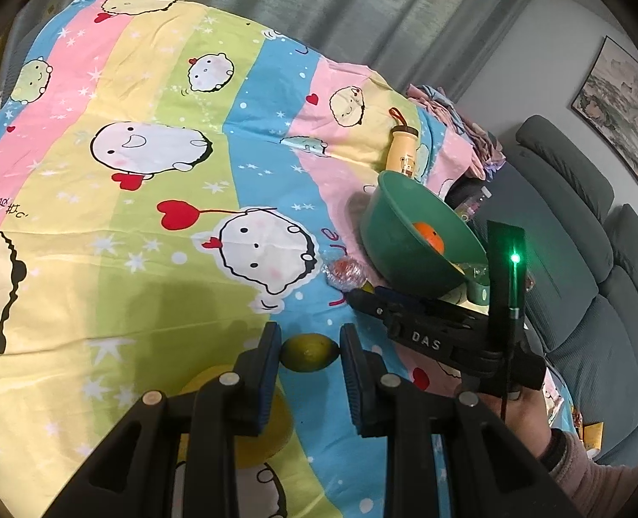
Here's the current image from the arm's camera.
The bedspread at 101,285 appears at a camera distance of 0.129 m.
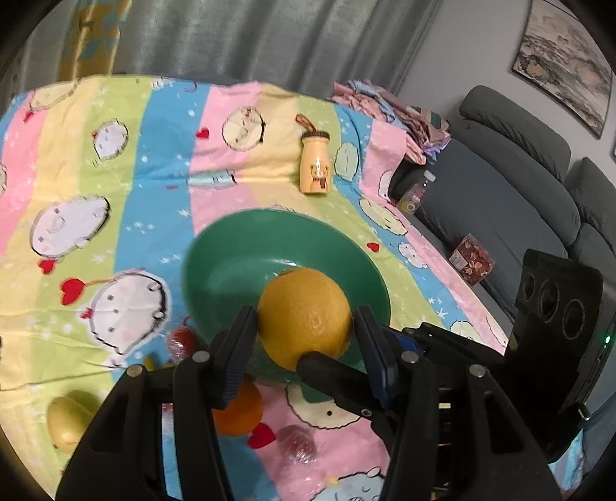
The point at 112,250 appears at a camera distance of 0.237 m.
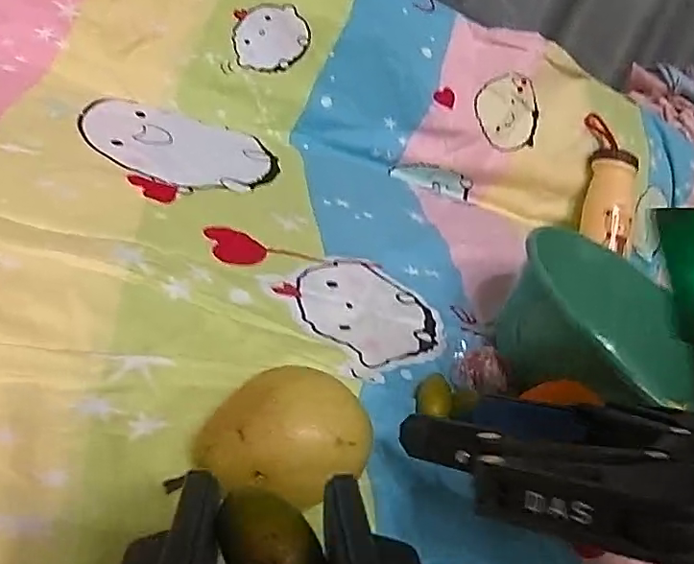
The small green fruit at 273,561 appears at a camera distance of 0.101 m.
